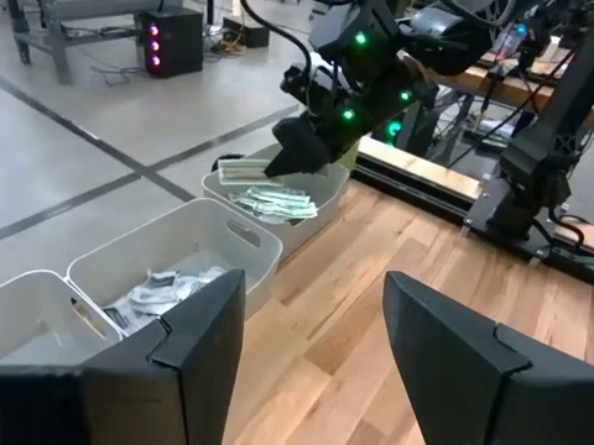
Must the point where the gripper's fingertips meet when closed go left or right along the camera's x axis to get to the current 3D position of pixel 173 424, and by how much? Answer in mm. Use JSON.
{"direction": "left", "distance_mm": 23}

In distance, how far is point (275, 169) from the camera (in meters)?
0.51

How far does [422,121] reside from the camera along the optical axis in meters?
1.96

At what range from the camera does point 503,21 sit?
39.5 centimetres

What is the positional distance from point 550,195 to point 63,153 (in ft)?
8.32

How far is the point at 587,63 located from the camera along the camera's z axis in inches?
19.73

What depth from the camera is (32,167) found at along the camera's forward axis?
2.19 metres

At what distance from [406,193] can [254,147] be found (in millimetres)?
2135

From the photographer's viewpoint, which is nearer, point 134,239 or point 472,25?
point 472,25

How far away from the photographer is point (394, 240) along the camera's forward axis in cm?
62.5

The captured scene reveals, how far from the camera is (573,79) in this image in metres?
0.52

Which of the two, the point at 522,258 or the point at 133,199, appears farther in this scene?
the point at 133,199

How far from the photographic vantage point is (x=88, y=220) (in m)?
1.89

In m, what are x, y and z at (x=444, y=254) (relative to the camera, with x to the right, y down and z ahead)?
(0.224, 0.048, 0.616)

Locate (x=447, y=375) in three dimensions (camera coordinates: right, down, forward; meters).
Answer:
(0.028, 0.028, 0.075)

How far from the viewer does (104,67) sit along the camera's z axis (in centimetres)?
358.1

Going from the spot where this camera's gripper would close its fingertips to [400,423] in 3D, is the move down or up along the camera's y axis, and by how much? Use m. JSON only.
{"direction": "down", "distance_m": 0.175}

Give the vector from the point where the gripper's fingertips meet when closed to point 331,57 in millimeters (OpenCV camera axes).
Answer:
(27, -181, 284)

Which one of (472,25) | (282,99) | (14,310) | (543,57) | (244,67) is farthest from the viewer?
(244,67)

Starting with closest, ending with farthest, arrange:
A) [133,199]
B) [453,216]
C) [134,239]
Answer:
[134,239] → [453,216] → [133,199]

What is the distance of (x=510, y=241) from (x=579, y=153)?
6.05 inches

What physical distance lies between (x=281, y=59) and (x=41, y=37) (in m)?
2.33

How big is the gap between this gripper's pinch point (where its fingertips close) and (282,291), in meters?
0.40

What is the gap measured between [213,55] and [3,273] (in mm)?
3458

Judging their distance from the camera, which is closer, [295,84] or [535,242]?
[295,84]

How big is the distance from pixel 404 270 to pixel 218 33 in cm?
453.8

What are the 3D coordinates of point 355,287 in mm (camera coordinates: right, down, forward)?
(77, 86, 532)
